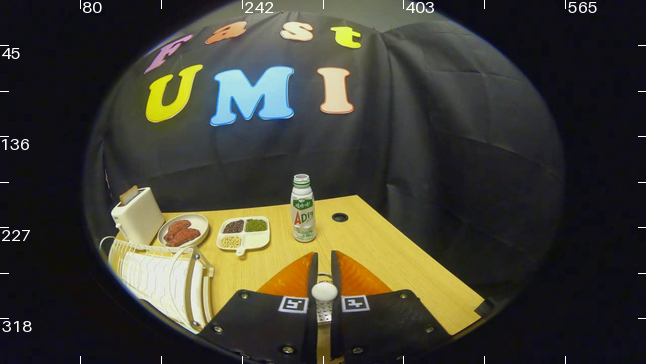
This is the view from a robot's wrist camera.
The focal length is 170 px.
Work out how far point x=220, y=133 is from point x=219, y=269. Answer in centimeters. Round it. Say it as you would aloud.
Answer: fifty-seven centimetres
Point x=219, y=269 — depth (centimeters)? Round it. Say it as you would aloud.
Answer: twenty-nine centimetres
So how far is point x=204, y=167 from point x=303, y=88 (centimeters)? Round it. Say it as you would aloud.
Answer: fifty-eight centimetres
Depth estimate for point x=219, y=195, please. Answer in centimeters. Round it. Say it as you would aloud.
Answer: sixty-one centimetres
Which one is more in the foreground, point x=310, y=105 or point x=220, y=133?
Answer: point x=220, y=133
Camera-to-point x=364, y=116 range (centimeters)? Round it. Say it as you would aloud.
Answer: seventy-four centimetres
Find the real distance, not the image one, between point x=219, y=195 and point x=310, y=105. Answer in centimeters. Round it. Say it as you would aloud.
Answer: sixty-one centimetres
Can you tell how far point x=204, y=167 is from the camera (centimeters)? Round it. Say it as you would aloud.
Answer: fifty-five centimetres
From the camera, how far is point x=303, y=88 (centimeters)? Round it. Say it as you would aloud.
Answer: sixty-one centimetres
